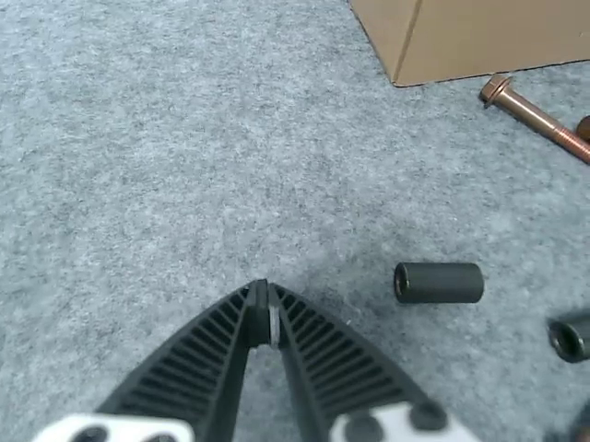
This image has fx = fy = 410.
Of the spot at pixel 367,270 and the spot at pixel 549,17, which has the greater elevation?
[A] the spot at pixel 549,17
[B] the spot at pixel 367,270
A

